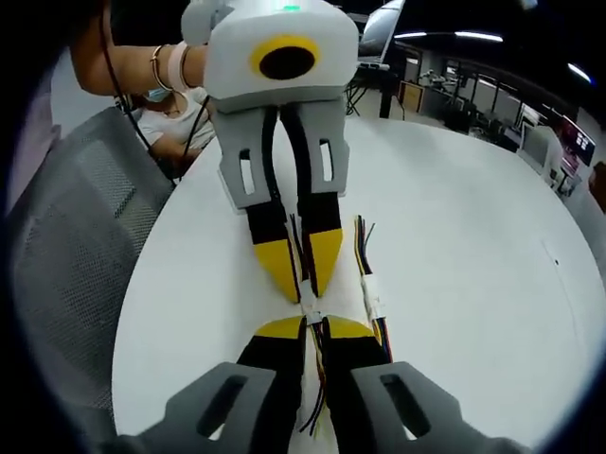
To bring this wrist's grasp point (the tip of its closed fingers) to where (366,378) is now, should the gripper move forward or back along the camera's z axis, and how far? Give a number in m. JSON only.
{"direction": "back", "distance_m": 0.078}

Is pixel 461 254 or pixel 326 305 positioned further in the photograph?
pixel 461 254

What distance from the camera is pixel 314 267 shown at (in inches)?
4.80

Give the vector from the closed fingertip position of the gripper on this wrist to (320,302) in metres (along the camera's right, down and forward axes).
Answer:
(-0.004, -0.003, 0.005)

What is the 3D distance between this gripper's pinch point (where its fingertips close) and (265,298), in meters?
0.044

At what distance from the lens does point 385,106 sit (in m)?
0.559

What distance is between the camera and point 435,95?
2.842 meters

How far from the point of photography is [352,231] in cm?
17.8

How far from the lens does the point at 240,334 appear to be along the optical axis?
0.375 ft

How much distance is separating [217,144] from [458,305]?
1.445ft

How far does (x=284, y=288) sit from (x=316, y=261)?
2.7 cm

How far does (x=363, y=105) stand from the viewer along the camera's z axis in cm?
280.8

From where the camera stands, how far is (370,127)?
38.8 cm

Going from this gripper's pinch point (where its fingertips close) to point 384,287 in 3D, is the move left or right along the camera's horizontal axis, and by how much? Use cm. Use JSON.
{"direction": "right", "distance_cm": 4.5}

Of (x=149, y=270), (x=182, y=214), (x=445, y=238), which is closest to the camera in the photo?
(x=149, y=270)

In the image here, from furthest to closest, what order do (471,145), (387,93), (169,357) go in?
(387,93) > (471,145) > (169,357)

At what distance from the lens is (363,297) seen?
134 mm

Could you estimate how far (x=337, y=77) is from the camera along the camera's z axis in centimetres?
7.7

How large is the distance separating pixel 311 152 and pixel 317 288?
0.280ft

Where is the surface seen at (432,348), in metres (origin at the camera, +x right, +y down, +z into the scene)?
(0.085, 0.085, 0.101)

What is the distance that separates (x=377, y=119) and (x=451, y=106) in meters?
4.437

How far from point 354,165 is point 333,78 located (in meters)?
0.190

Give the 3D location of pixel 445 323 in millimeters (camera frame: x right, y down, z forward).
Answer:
(102, 73, 112)

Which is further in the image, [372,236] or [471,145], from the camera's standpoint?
[471,145]

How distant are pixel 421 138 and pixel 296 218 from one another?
37.2 centimetres

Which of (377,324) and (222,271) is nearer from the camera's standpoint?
(377,324)

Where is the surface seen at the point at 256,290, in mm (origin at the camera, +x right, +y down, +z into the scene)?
(-40, 47, 138)
